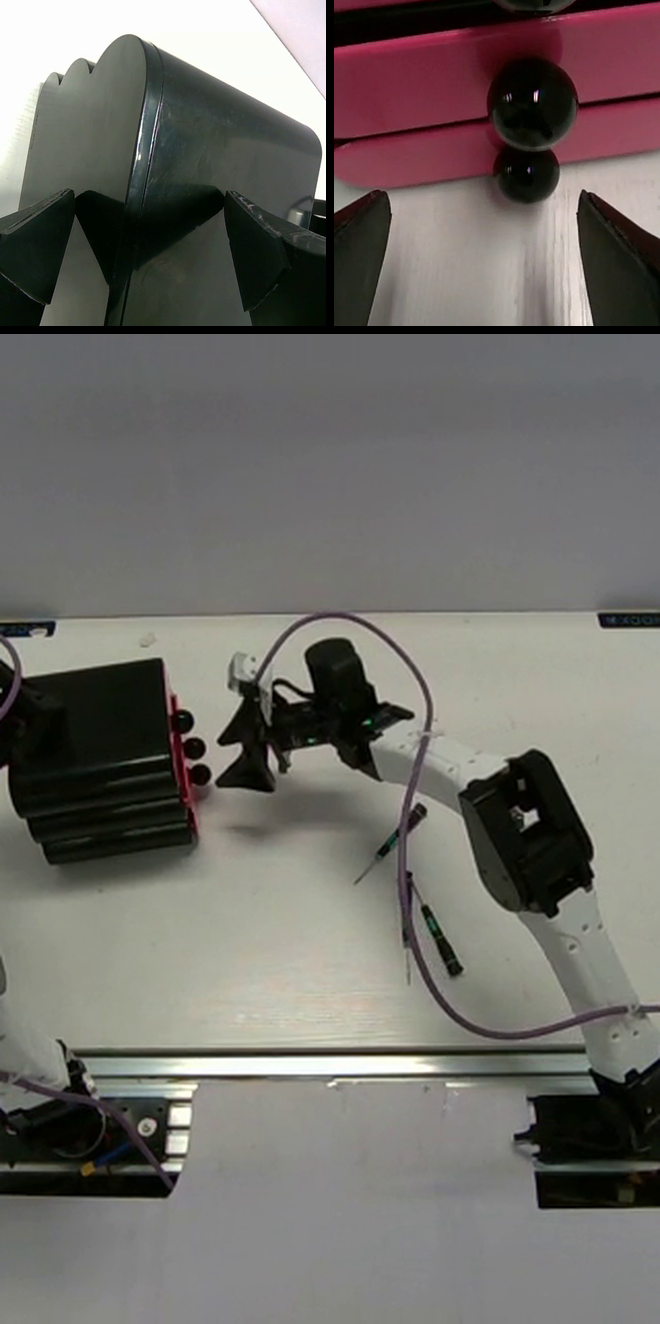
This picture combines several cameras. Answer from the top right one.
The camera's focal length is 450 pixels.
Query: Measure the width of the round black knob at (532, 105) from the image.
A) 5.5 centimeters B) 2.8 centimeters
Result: B
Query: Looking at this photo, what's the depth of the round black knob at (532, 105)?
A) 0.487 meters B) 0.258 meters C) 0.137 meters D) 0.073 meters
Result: C
